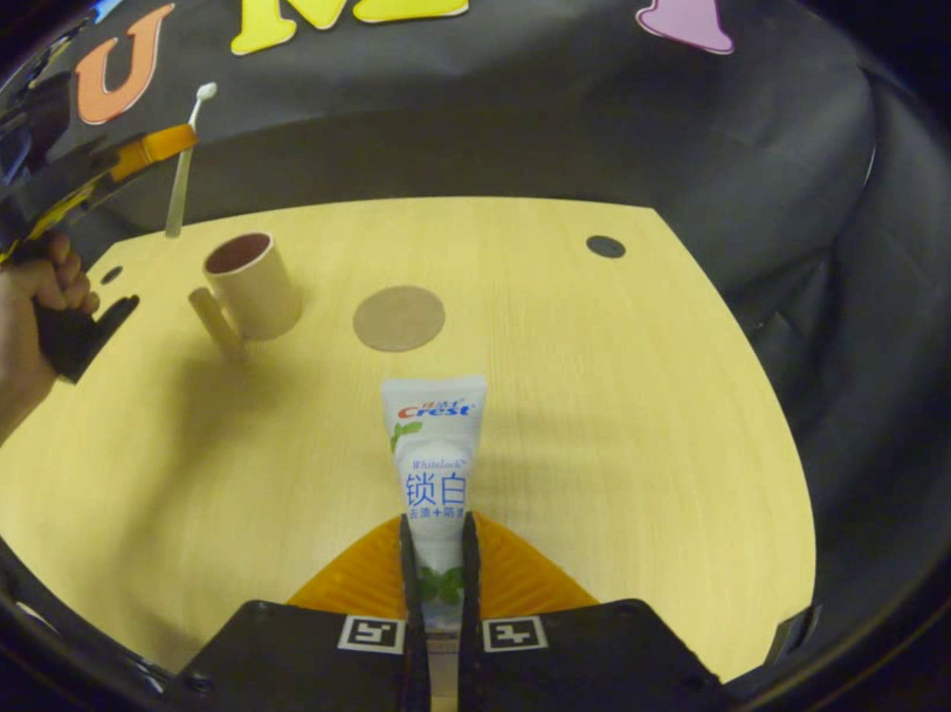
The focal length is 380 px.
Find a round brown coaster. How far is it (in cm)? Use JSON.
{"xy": [398, 318], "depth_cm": 37.8}
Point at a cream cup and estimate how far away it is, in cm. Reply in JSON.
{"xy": [252, 284], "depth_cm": 31.3}
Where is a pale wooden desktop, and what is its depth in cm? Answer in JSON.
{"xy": [632, 415], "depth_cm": 29.1}
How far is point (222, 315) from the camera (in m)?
0.297
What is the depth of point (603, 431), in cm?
28.4
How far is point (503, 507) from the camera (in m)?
0.249
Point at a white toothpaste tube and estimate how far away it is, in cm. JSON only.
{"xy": [434, 450], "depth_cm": 14.7}
